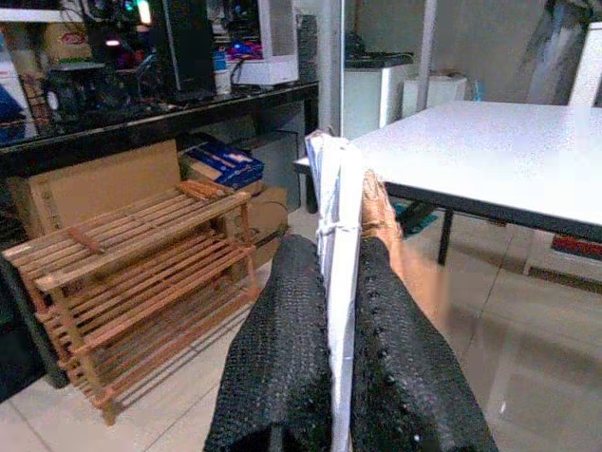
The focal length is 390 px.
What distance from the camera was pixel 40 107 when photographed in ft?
4.300

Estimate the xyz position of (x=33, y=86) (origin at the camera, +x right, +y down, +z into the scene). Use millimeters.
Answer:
(-948, -494, 1357)

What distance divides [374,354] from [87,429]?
1.158 meters

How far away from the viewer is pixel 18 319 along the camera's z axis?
1009 millimetres

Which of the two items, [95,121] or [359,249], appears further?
[95,121]

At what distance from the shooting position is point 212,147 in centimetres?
146.0

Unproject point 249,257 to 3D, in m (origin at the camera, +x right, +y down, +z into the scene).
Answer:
(-0.166, 0.102, 1.227)

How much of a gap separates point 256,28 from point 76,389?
4.580 ft

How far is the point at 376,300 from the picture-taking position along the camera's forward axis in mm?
68

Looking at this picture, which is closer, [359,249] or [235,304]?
[359,249]

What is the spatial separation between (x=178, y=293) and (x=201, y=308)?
0.268m

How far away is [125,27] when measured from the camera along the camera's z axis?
1300 millimetres

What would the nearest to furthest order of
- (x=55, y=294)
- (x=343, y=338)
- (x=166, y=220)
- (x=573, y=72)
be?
(x=343, y=338)
(x=55, y=294)
(x=166, y=220)
(x=573, y=72)

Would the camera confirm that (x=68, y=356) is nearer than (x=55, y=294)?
No

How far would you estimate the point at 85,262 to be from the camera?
0.844m

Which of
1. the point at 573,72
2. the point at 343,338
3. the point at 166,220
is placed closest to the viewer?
the point at 343,338

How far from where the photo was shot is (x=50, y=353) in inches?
40.31

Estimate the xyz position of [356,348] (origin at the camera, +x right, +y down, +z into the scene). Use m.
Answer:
(0.010, 0.022, 0.068)

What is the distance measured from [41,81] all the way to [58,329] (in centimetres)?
70.1

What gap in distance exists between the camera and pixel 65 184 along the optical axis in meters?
1.000

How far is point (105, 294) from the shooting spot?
1037 millimetres

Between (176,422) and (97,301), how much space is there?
0.374 meters

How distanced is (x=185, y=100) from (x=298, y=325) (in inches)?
51.41
